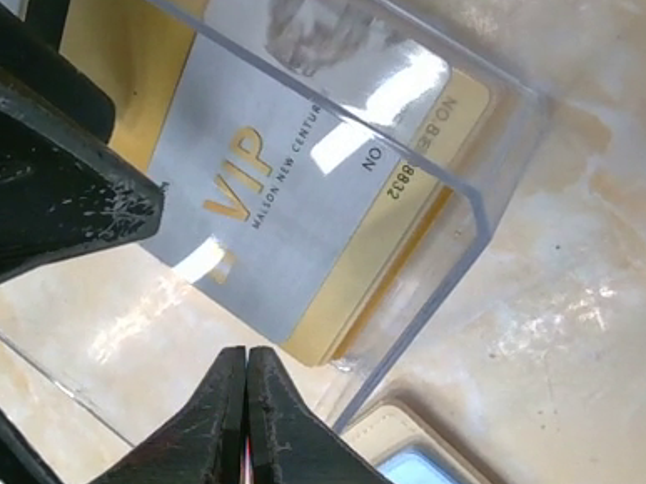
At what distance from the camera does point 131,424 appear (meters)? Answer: 0.258 m
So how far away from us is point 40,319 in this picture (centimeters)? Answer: 25.4 cm
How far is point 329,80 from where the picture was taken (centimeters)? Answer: 15.7 cm
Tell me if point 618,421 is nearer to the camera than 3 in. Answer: No
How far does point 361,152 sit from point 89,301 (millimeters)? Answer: 123 mm
